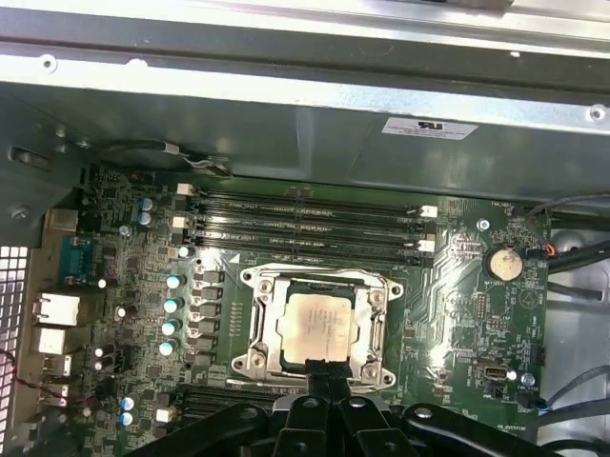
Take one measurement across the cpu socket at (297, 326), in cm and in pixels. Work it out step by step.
Actual size ≈ 8.3 cm
Endpoints: (251, 323), (383, 332)
Size in pixels = √((383 - 251)² + (332 - 323)²) = 132 px
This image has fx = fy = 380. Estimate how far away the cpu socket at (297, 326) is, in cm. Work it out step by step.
Depth = focal length × actual size / size in pixels = 380 × 8.3 / 132 = 23.9 cm
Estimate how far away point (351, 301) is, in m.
0.237
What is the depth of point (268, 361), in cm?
23.4
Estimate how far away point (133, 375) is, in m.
0.242
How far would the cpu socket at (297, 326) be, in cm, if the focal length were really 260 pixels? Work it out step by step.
Depth = focal length × actual size / size in pixels = 260 × 8.3 / 132 = 16.3 cm
